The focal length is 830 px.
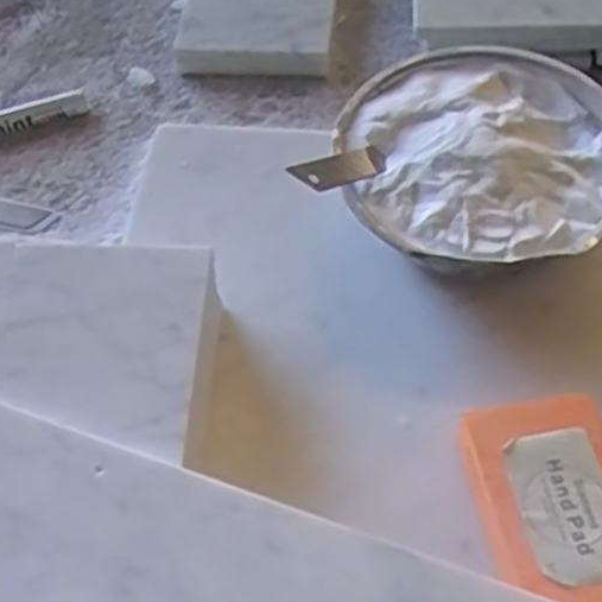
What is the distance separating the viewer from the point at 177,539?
1.051ft

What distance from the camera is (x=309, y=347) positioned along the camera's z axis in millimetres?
429

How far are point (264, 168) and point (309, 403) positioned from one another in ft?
0.486

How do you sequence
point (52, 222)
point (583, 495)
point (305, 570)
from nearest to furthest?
point (305, 570) → point (583, 495) → point (52, 222)

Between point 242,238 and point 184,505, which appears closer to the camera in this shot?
point 184,505

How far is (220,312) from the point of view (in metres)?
0.435

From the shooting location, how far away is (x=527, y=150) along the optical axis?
16.60 inches

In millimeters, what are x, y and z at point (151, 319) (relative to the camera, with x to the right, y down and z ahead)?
(-70, 9, 388)

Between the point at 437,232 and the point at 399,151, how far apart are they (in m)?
0.053

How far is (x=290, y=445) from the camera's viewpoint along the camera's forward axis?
40.2cm

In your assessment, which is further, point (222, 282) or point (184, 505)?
point (222, 282)

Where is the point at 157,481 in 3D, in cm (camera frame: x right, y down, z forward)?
(-5.8, 7.3, 33.4)

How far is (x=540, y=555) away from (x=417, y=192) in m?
0.177

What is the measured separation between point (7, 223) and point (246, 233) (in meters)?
0.152

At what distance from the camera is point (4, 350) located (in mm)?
381

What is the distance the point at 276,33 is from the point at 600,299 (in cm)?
25.9

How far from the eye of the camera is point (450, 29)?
0.505 metres

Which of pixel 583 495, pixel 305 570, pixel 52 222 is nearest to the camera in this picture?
pixel 305 570

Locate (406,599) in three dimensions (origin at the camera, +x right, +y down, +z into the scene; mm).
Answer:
(38, 108, 303)

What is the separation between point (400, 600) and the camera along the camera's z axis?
30.3cm

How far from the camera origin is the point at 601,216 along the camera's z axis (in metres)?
0.409

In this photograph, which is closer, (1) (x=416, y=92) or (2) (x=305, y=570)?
(2) (x=305, y=570)

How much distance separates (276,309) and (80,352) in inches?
4.27
